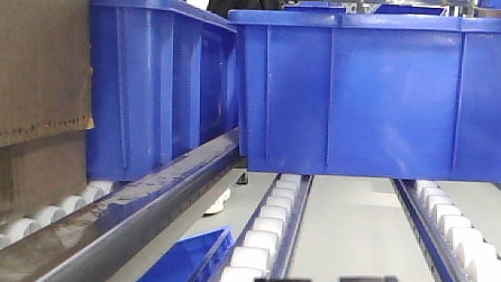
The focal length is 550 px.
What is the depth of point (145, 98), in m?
0.503
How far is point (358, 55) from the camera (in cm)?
58.5
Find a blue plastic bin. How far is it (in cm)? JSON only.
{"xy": [398, 87], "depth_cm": 60.2}
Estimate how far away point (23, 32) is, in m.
0.372
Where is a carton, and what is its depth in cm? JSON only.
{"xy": [16, 61], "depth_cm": 36.5}
